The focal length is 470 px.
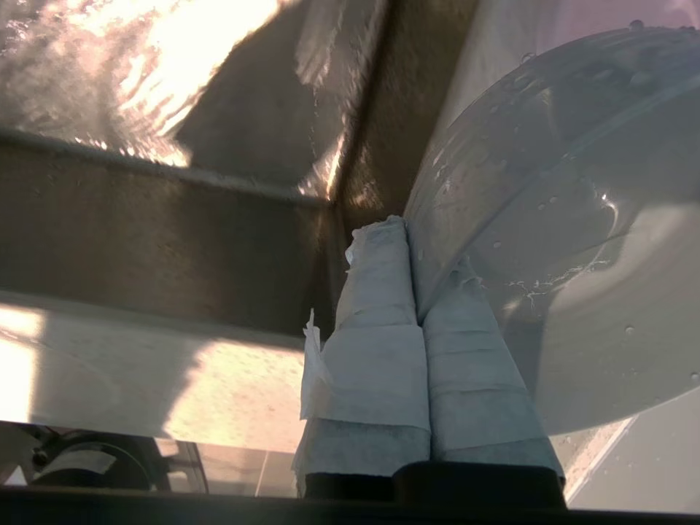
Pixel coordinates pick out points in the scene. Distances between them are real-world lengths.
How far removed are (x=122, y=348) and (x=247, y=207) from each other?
0.638 ft

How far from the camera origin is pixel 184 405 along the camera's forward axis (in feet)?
1.120

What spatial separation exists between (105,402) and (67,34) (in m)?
0.340

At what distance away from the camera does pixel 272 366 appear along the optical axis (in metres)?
0.333

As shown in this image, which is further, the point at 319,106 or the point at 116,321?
the point at 319,106

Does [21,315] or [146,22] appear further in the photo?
[146,22]

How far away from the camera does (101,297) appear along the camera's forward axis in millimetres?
329

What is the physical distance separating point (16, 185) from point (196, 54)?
0.199 m

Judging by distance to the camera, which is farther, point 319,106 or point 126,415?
point 319,106

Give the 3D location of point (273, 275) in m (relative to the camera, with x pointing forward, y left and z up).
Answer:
(0.391, 0.063, -0.011)

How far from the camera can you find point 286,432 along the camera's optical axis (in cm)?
35.9

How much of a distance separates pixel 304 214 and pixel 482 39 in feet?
0.865

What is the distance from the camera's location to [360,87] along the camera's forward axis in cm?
48.1

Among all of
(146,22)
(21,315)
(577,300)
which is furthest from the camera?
(146,22)

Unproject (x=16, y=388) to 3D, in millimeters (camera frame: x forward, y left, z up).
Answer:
(326, 228, -86)

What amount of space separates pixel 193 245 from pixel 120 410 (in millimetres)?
139

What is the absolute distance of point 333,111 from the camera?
497 millimetres

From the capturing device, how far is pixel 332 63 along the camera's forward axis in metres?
0.476

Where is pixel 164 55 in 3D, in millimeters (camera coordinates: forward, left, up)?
(456, 178, 199)

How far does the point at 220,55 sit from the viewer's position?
0.461 metres

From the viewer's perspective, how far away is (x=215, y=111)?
1.569ft

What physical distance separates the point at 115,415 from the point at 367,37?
15.80 inches

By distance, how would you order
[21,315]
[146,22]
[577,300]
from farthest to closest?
1. [146,22]
2. [21,315]
3. [577,300]
